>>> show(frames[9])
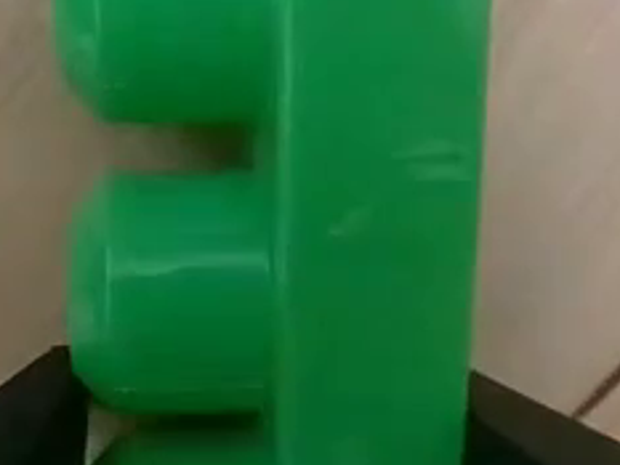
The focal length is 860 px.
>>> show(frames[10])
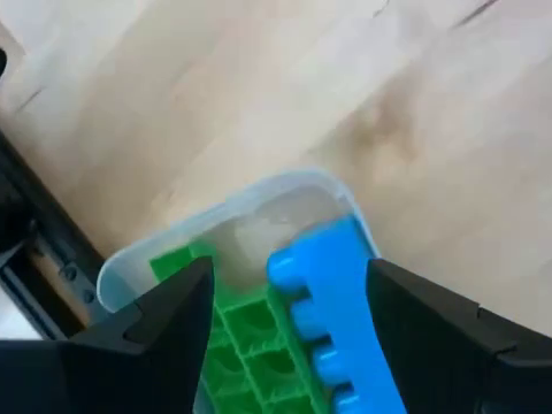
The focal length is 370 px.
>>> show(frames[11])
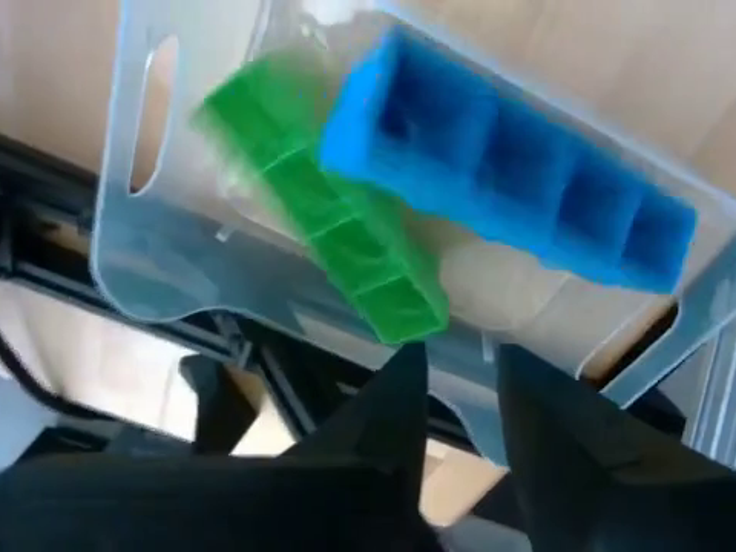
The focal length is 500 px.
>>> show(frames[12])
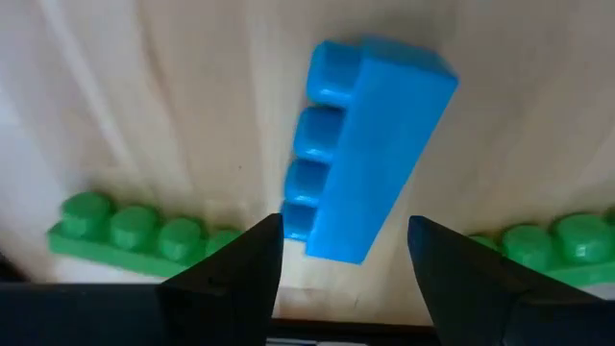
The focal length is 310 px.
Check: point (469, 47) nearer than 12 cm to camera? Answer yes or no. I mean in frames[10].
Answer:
no
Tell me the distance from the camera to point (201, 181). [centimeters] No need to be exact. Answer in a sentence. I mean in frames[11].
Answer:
Its depth is about 25 cm.
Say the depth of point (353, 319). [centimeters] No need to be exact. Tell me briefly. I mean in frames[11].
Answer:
Approximately 27 cm.
